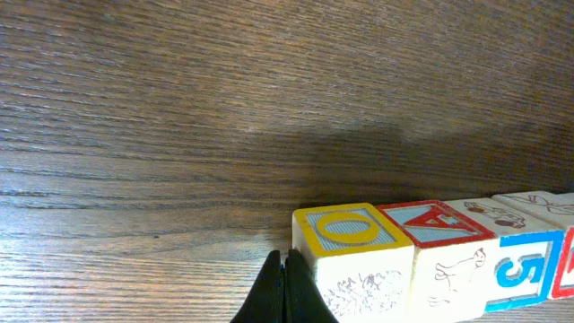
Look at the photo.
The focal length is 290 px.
Query: Farther one, point x=427, y=260 or point x=354, y=168?
Result: point x=354, y=168
Query: Farther one, point x=453, y=168 or point x=126, y=254?
Result: point x=453, y=168
Query: Farther one, point x=185, y=120 or point x=515, y=48?
Result: point x=515, y=48
Query: From where this photo was taken, how far away is point x=178, y=156? Report lengths in m. Number only.
Result: 0.094
Query: how far away is point x=178, y=156 from point x=453, y=168
Report lengths in m. Number only.
Result: 0.108
